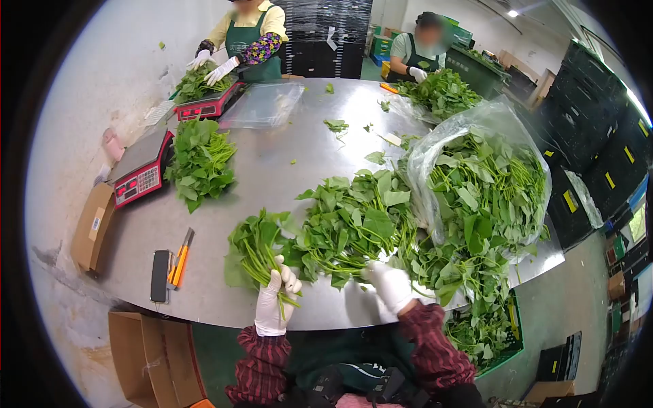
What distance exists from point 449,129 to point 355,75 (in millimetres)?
2161

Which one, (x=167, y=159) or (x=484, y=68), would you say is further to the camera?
(x=484, y=68)

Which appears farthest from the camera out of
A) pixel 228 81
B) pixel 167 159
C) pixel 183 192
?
pixel 228 81

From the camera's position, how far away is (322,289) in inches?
19.21

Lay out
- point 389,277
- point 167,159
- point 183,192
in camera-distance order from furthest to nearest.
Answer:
point 167,159 → point 183,192 → point 389,277

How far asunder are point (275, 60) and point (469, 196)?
4.279 ft

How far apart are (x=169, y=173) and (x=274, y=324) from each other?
70.5 cm

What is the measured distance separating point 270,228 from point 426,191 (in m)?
0.398

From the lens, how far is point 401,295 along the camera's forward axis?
36.9 centimetres

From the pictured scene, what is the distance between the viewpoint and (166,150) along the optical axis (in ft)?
2.090

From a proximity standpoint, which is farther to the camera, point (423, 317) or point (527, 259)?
point (527, 259)

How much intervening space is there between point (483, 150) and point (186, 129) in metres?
0.903

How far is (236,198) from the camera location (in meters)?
0.625

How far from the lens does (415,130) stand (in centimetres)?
90.4

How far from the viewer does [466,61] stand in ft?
5.650

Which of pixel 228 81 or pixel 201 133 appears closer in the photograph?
pixel 201 133

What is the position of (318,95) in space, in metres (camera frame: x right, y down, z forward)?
(-0.134, -0.609, 0.933)

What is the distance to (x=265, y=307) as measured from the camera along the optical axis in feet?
1.030

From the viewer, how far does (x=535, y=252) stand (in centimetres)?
55.6

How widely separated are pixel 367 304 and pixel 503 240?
0.451 meters

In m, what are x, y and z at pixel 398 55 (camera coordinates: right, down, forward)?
(0.366, -1.086, 1.087)

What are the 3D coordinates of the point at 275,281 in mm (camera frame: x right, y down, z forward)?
(-116, 111, 322)

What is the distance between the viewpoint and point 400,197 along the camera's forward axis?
0.551 m
